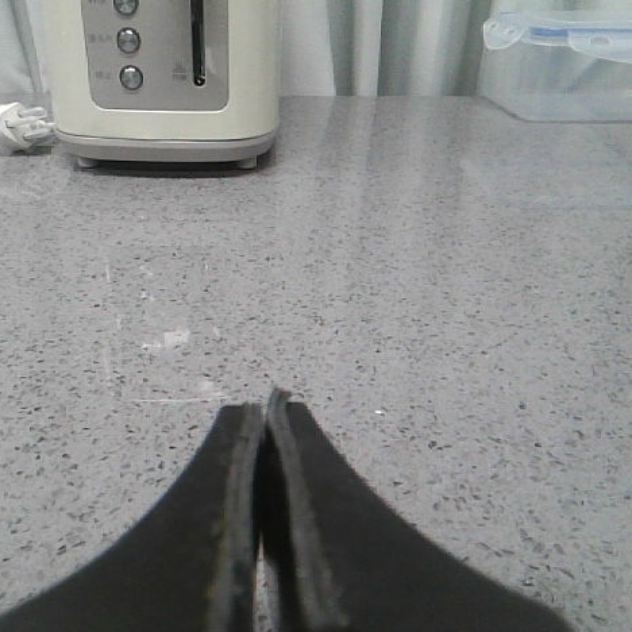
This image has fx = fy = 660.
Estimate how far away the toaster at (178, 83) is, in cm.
40.4
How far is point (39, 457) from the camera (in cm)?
20.3
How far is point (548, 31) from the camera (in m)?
0.535
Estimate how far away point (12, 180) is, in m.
0.420
